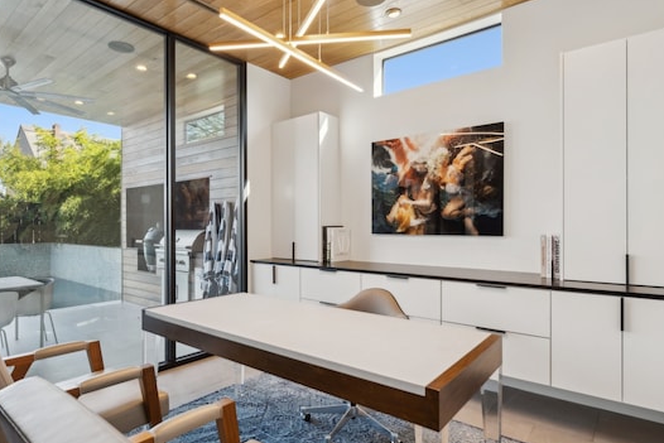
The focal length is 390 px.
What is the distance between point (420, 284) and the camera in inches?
125

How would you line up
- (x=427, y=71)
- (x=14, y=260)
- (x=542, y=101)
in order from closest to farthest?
1. (x=14, y=260)
2. (x=542, y=101)
3. (x=427, y=71)

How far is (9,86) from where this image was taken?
261 cm

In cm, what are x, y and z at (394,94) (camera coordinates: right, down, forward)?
(61, -126, 396)

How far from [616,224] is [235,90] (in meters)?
3.63

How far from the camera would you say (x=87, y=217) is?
303 cm

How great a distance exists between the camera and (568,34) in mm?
3109

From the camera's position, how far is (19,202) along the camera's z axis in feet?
8.72

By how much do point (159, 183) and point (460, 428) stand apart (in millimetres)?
3121

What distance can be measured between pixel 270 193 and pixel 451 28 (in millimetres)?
2474

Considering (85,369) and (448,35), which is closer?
(85,369)

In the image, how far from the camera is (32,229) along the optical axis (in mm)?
2709

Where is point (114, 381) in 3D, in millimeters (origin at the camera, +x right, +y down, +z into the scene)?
(-993, 730, 1727)

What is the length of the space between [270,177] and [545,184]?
9.12 ft

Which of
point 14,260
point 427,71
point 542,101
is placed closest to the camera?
point 14,260

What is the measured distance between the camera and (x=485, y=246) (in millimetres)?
3429

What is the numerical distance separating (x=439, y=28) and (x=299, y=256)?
2.58 meters

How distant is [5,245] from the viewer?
8.47ft

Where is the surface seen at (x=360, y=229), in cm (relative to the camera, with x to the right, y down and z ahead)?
(29, 8, 419)

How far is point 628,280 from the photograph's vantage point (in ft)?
8.51

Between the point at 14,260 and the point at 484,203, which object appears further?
the point at 484,203

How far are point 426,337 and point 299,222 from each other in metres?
2.66

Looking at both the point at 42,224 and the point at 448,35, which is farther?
the point at 448,35
